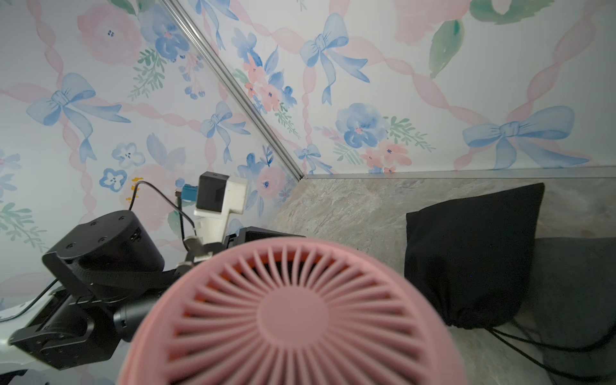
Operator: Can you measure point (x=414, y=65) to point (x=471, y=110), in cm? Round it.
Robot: 13cm
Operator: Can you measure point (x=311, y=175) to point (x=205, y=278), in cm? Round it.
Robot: 89cm
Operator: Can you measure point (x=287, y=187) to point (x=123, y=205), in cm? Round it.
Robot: 60cm
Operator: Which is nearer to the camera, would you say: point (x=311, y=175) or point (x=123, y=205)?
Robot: point (x=123, y=205)
